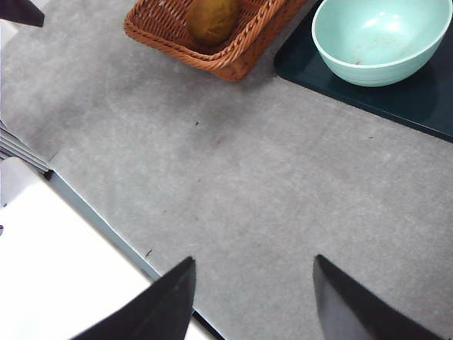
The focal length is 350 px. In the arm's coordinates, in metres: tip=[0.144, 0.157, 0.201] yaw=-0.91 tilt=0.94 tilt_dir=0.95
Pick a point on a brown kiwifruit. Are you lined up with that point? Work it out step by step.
Brown kiwifruit: pixel (212, 18)
Going straight down, the gripper lands at: (336, 329)
Offset right in the image ≈ -0.098 m
Offset up in the image ≈ 0.338 m
Image right, in the arm's axes = (cos(yaw), sin(yaw)) = (cos(-0.91), sin(-0.91)) = (0.614, -0.790)
Image up, in the arm's axes = (-sin(yaw), cos(yaw)) = (0.790, 0.614)
Move = offset right × image right + offset up × image up = -0.098 × (0.614, -0.790) + 0.338 × (0.790, 0.614) = (0.207, 0.285) m
Target = tip + move = (0.144, 0.157) + (0.207, 0.285) = (0.351, 0.442) m
Length of the move = √(0.207² + 0.285²) = 0.352 m
Lined up (within 0.02 m)? 0.352 ≥ 0.02, so no
